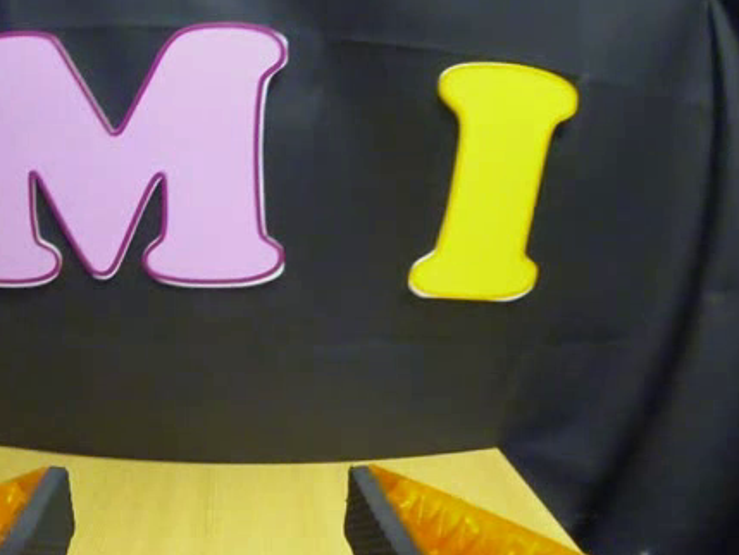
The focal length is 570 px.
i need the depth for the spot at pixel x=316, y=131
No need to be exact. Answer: about 54 cm
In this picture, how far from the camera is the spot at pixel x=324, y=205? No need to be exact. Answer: about 57 cm
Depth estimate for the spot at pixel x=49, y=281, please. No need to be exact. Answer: about 52 cm
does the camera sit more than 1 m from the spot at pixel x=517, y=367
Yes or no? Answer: no
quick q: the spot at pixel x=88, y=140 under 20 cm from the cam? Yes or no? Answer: no
